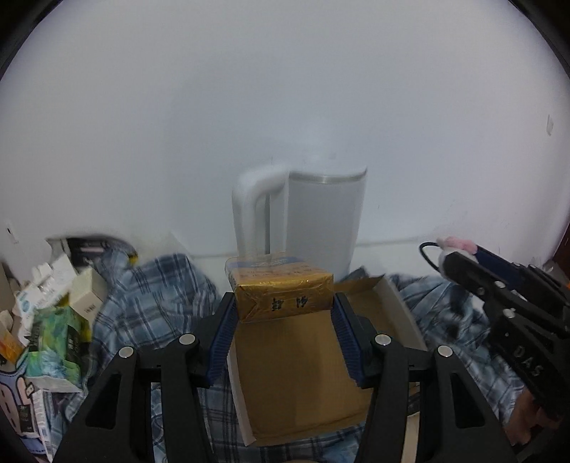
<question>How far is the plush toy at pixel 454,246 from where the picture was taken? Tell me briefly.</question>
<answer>Its depth is about 12.5 centimetres.</answer>
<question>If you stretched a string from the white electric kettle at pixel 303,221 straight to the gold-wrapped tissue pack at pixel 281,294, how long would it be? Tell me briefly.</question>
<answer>Roughly 17.2 centimetres.</answer>
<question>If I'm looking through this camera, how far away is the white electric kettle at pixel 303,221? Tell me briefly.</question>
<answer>Close to 26.8 centimetres.</answer>
